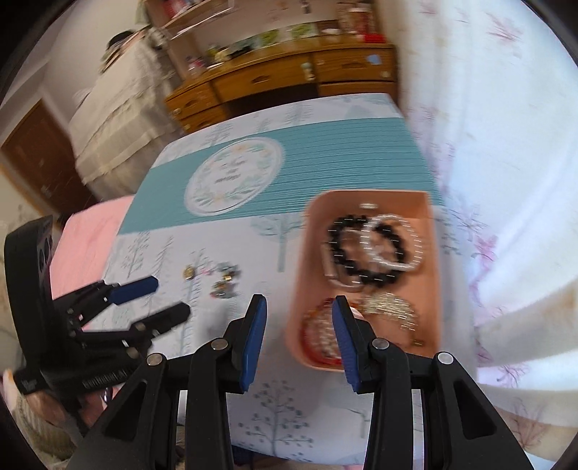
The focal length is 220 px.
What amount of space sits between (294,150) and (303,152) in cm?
2.0

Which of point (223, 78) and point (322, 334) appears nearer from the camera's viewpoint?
point (322, 334)

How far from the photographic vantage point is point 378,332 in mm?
201

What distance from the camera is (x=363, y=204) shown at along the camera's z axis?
0.26 metres

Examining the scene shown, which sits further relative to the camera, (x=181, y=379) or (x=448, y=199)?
(x=448, y=199)

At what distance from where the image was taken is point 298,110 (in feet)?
1.50

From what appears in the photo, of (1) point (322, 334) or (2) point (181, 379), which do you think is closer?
(2) point (181, 379)

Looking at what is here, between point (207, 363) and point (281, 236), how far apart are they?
0.767 feet

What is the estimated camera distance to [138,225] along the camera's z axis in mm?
414

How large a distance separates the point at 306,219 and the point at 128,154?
1.63 m

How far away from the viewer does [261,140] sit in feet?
1.39

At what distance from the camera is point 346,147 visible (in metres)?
0.35

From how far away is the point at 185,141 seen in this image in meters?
0.55

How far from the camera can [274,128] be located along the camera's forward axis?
1.437ft

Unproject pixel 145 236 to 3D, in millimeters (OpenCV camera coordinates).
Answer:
(-323, -25, 384)

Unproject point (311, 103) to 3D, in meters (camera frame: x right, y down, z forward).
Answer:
(0.034, -0.361, 0.465)

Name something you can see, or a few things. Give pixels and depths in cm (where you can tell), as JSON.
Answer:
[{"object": "white curtain", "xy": [506, 144]}, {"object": "pink tray", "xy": [428, 218], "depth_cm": 21.5}]

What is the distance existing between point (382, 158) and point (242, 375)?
35.3 centimetres
